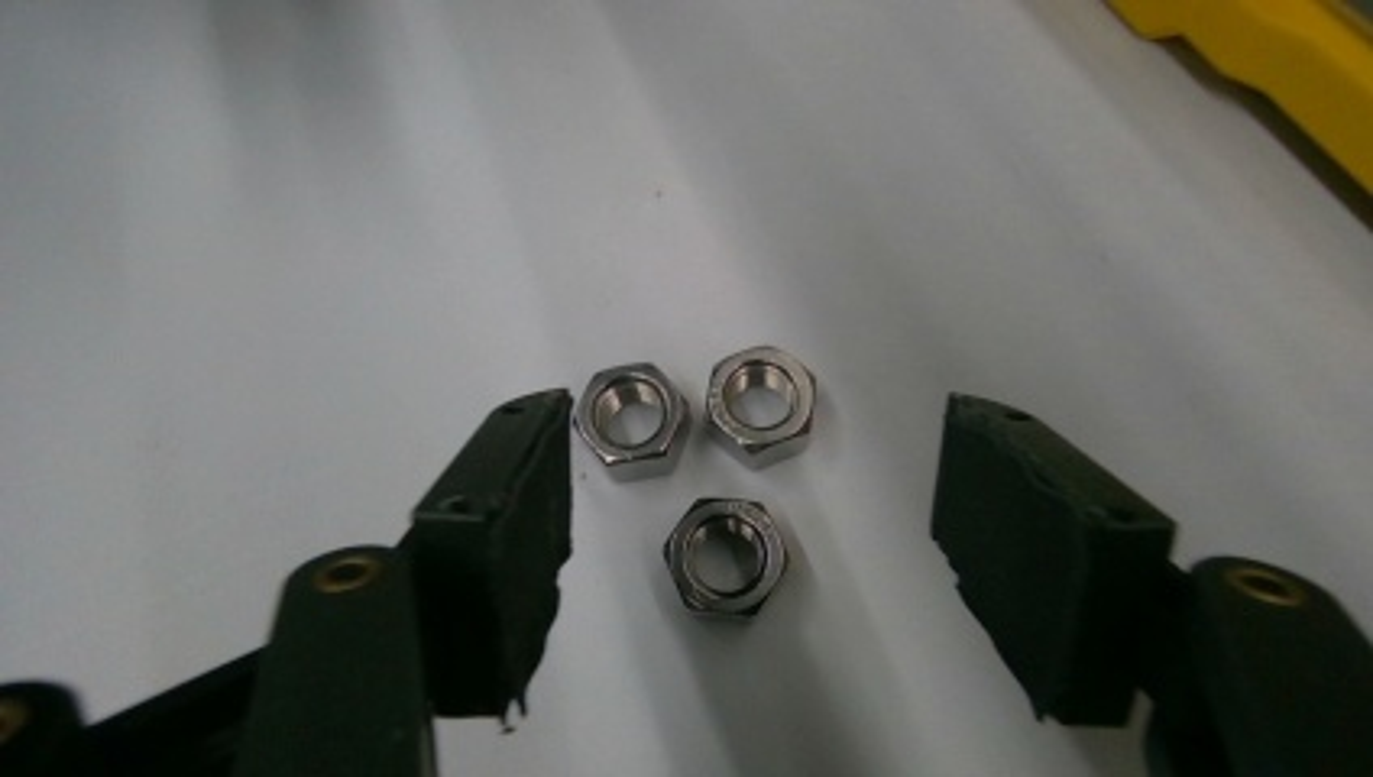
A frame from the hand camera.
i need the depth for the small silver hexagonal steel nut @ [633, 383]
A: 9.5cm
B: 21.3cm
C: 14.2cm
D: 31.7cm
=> C: 14.2cm
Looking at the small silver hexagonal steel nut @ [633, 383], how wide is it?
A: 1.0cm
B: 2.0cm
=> B: 2.0cm
